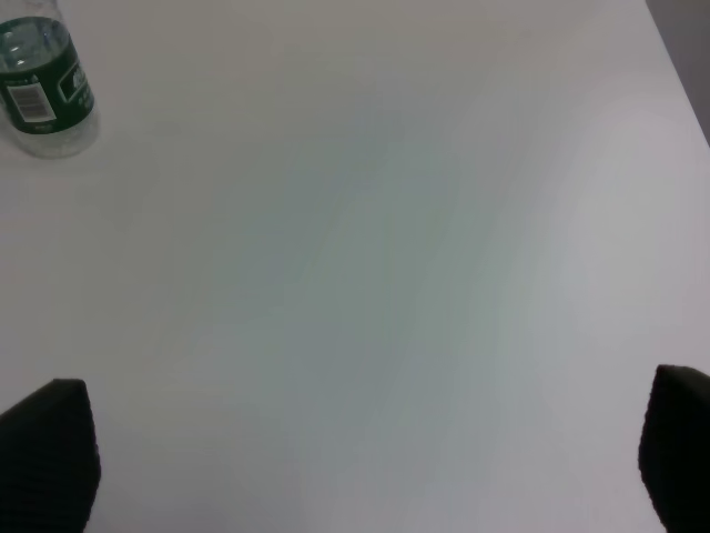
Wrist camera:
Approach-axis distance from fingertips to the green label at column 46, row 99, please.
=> 11.6 in
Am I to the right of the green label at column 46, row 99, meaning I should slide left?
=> Yes
